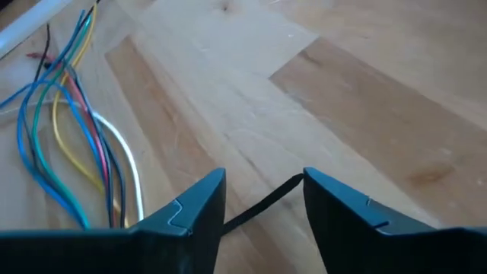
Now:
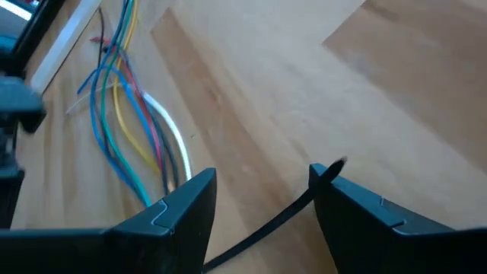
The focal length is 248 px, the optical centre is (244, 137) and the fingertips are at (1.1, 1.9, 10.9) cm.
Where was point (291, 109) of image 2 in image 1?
[241, 128]
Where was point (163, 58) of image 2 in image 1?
[117, 80]
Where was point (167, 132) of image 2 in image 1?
[115, 148]
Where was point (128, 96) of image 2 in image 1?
[72, 112]
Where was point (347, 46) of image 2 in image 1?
[288, 82]
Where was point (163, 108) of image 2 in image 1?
[113, 126]
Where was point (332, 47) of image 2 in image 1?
[276, 82]
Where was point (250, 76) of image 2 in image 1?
[206, 100]
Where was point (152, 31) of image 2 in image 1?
[107, 54]
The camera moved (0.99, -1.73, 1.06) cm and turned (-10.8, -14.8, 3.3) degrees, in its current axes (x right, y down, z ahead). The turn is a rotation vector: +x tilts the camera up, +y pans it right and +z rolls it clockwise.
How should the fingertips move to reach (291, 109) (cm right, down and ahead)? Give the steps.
Same point in image 1: (241, 128)
Lens distortion: small
Corrected for the turn = (241, 128) rotated by (10.8, 14.8, -3.3) degrees = (305, 77)
Parallax in y = 77 − 109 = -32 px
Pixels from centre = 77 − 137 = -60 px
Depth = (focal length × move down − pixels from centre × move ahead) / parallax = (248 × (-1.73) − (-60) × 1.06) / (-32) = (-429.04 − (-63.6)) / (-32) = -365.44 / (-32) = 11.4 cm
Right of the camera = (x − centre x) × depth / focal length = (291 − 244) × 11.4 / 248 = 2.2 cm
Down from the camera = (y − centre y) × depth / focal length = (109 − 137) × 11.4 / 248 = -1.3 cm
Offset = (right, down, depth) − fingertips = (2.2, -1.3, 11.4) − (1.1, 1.9, 10.9) = (1.1, -3.2, 0.5) cm
Would closing now pinch that exact spot? no
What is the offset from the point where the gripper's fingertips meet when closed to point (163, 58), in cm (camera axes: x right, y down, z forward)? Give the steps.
Same point in image 1: (117, 80)
Lens distortion: small
Corrected for the turn = (117, 80) rotated by (10.8, 14.8, -3.3) degrees = (181, 41)
Parallax in x = 181 − 163 = 18 px
Pixels from centre = 181 − 244 = -63 px
Depth = (focal length × move right − pixels from centre × move ahead) / parallax = (248 × 0.99 − (-63) × 1.06) / 18 = (245.52 − (-66.78)) / 18 = 312.3 / 18 = 17.4 cm
Right of the camera = (x − centre x) × depth / focal length = (163 − 244) × 17.4 / 248 = -5.7 cm
Down from the camera = (y − centre y) × depth / focal length = (58 − 137) × 17.4 / 248 = -5.5 cm
Offset = (right, down, depth) − fingertips = (-5.7, -5.5, 17.4) − (1.1, 1.9, 10.9) = (-6.8, -7.4, 6.5) cm
Would closing now pinch that exact spot? no
